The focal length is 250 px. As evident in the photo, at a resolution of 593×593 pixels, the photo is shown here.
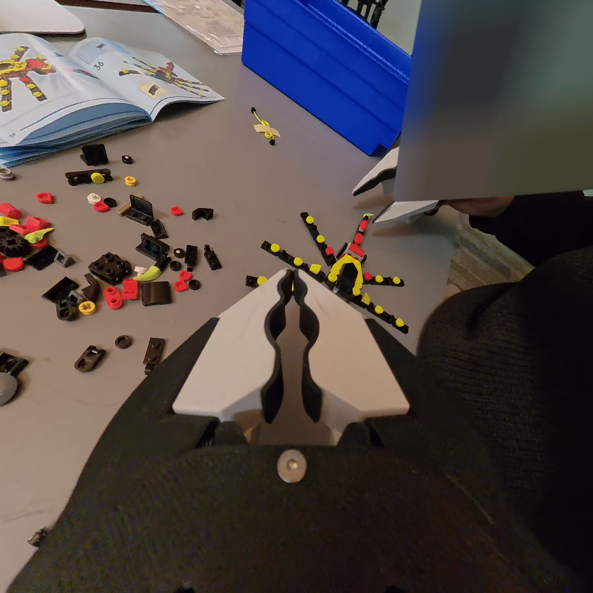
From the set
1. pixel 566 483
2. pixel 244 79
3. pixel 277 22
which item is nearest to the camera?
pixel 566 483

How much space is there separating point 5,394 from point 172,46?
46.8 centimetres

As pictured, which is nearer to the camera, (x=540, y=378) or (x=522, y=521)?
(x=522, y=521)

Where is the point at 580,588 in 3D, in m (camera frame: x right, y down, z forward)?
(0.141, 0.145, 0.123)

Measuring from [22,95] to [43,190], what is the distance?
0.261 ft

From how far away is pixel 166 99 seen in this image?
0.853 feet

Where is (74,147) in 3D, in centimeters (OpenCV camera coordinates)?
(-18.4, -12.3, 20.6)

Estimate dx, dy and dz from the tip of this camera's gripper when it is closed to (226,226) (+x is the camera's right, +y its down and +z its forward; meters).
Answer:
(-0.063, -0.048, 0.072)

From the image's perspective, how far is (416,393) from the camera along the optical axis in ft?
0.225

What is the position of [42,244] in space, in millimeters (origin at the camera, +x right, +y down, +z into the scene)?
(-159, -32, 156)

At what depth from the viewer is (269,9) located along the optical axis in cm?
34.2

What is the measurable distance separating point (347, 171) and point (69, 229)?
329 millimetres

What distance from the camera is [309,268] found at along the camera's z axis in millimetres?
234

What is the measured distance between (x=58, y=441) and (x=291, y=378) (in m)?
0.125

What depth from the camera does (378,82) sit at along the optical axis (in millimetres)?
342

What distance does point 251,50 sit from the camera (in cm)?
39.0

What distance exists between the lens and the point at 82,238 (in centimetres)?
17.1

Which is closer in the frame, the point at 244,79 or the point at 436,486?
the point at 436,486

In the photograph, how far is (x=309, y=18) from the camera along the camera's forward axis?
12.95 inches

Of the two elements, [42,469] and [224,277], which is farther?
[224,277]

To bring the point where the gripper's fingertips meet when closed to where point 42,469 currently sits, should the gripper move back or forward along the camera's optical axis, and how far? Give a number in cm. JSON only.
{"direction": "back", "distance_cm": 4.0}

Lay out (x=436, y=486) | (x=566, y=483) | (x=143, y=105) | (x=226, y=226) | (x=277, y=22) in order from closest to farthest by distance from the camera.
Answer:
(x=436, y=486) < (x=566, y=483) < (x=226, y=226) < (x=143, y=105) < (x=277, y=22)

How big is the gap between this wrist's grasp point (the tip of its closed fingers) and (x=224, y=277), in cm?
7.3

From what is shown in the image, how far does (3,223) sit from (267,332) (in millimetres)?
191

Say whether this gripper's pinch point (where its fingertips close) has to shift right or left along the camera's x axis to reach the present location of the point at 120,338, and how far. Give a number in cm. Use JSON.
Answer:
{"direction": "left", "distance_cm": 10.4}

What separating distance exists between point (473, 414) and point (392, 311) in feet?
0.342

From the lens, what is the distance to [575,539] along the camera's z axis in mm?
128
